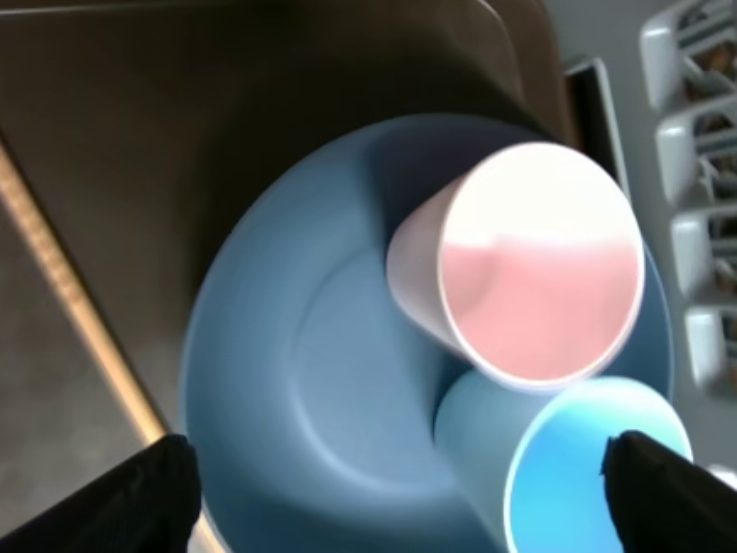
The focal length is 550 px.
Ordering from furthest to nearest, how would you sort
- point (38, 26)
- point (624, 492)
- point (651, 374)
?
point (651, 374) > point (38, 26) > point (624, 492)

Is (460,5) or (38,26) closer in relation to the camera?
(38,26)

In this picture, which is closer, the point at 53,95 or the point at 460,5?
the point at 53,95

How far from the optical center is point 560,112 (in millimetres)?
258

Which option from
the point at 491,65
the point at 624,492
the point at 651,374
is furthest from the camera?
the point at 491,65

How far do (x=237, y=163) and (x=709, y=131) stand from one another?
7.44 inches

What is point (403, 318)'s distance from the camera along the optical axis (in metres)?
0.246

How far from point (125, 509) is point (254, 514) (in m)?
0.140

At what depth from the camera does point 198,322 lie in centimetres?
17.8

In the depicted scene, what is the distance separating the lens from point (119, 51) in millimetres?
213

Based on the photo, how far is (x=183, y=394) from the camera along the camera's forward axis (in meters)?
0.177

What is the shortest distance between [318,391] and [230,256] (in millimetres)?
81

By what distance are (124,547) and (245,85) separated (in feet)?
0.620

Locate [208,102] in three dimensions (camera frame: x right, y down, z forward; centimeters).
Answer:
(-6.4, -7.0, 22.3)

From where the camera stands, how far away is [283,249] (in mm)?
213

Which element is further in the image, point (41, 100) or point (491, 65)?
point (491, 65)

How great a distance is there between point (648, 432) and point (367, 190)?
0.138 metres

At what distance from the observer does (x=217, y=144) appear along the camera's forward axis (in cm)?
22.4

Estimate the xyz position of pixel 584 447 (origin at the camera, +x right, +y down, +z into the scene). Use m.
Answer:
(0.084, 0.066, 0.209)

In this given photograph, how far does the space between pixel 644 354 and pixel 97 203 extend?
0.767ft

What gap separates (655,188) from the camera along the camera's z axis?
0.223m

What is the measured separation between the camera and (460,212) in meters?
0.161

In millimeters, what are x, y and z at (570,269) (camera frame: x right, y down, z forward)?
(71, -2, 188)
